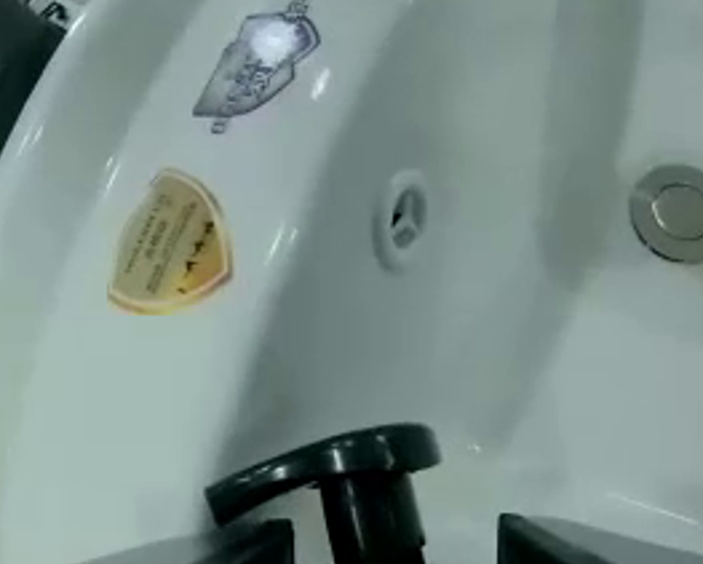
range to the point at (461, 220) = 13.2 cm.
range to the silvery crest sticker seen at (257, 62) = 10.4 cm.
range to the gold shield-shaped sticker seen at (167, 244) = 9.9 cm.
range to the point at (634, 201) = 19.2 cm.
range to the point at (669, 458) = 14.6 cm.
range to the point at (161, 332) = 9.3 cm.
